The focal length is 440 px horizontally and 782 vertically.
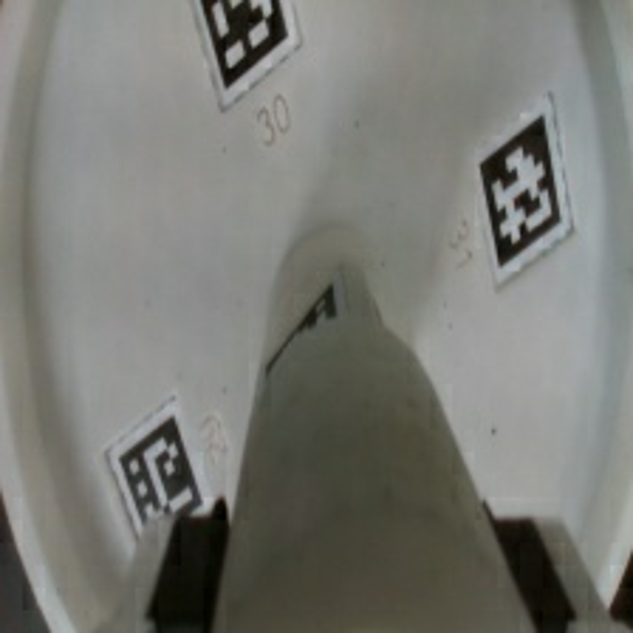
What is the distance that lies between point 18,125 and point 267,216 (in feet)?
0.224

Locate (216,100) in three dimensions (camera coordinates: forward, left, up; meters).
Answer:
(0.128, 0.030, 0.034)

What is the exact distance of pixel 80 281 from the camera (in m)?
0.136

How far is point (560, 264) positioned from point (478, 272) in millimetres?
26

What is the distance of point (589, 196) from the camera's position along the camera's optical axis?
5.39 inches

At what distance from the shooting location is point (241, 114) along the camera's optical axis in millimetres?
129

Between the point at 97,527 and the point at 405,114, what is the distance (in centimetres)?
12.3

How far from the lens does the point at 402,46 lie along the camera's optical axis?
128mm

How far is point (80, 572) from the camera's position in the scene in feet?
0.476

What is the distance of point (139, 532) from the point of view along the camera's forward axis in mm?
150

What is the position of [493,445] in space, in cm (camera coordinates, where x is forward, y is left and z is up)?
(15.0, -5.8, -2.5)

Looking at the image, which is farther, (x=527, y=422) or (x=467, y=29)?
(x=527, y=422)

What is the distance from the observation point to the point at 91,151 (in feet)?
0.424

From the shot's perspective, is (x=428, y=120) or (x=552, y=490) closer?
(x=428, y=120)

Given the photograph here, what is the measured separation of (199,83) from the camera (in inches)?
5.01

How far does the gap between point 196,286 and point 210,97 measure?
3.2cm

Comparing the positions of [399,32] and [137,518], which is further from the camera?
[137,518]

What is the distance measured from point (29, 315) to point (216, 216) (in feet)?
0.191

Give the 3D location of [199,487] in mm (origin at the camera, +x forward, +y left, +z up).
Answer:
(149, 41, -33)

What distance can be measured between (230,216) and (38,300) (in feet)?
0.195

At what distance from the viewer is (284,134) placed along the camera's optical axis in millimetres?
131
